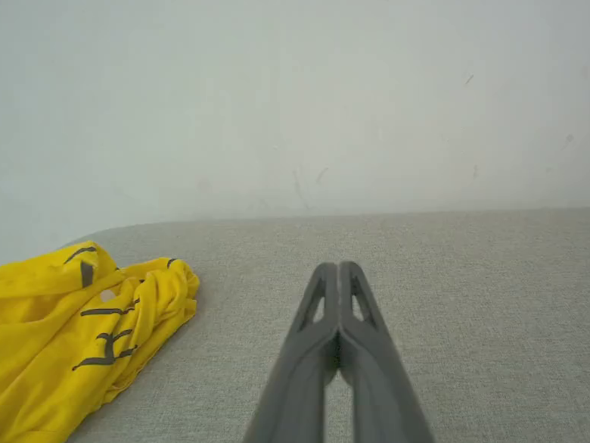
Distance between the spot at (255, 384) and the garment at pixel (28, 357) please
136 millimeters.

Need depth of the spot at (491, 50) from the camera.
428 millimeters.

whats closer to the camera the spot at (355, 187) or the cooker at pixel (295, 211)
No cooker in view, so I can't say.

